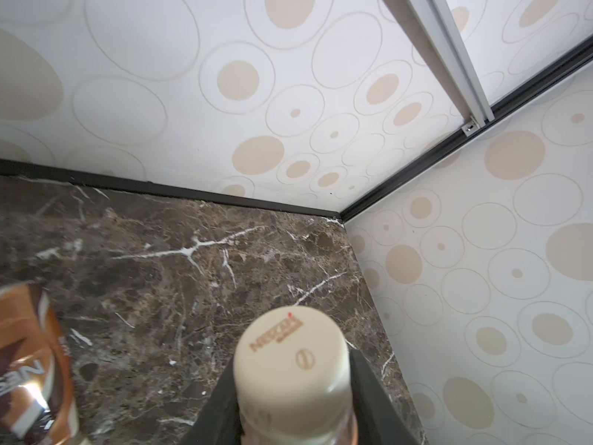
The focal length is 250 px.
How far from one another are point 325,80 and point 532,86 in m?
0.48

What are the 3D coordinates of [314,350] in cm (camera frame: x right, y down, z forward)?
(0.5, 3.3, 6.9)

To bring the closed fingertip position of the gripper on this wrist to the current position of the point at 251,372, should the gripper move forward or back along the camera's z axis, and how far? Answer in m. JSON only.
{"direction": "back", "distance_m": 0.028}

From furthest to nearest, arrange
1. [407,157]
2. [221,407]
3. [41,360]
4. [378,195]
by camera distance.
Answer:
[378,195] > [407,157] > [41,360] > [221,407]

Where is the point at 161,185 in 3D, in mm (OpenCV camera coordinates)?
(-240, -61, 442)

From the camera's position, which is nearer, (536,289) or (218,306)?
(218,306)

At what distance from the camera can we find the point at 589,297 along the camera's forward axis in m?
0.47

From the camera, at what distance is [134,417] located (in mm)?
276

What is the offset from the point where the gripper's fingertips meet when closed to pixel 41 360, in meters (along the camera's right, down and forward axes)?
(-0.218, 0.060, 0.118)

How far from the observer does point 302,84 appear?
14.91 inches

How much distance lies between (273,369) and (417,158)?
2.410 feet

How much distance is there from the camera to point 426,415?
2.154 feet

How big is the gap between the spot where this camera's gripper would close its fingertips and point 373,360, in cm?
58.0

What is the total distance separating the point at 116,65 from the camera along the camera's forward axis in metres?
0.28

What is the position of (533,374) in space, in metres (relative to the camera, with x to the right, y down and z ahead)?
(0.500, 0.299, 0.521)

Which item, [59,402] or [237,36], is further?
[237,36]

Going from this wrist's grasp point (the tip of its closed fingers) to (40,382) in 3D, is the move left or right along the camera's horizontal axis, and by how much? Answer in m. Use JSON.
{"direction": "left", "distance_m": 0.215}

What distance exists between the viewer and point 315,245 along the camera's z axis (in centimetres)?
63.7

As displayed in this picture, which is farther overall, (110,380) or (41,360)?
(110,380)

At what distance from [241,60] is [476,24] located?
352mm

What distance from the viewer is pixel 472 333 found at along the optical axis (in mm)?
598

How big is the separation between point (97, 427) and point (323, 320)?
12.73 inches

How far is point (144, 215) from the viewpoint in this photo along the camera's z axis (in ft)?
1.26

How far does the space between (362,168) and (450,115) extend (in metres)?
0.22

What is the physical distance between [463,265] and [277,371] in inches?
27.39

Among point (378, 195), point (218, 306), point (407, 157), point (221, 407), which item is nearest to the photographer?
point (221, 407)

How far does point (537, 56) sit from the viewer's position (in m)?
0.47
